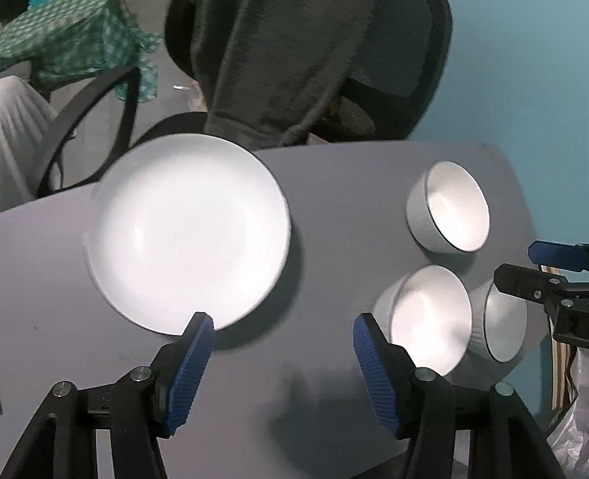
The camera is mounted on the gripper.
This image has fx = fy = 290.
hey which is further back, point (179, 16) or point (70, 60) Point (70, 60).
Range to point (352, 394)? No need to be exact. Around 25 centimeters.
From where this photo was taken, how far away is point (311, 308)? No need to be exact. Around 27 centimeters.
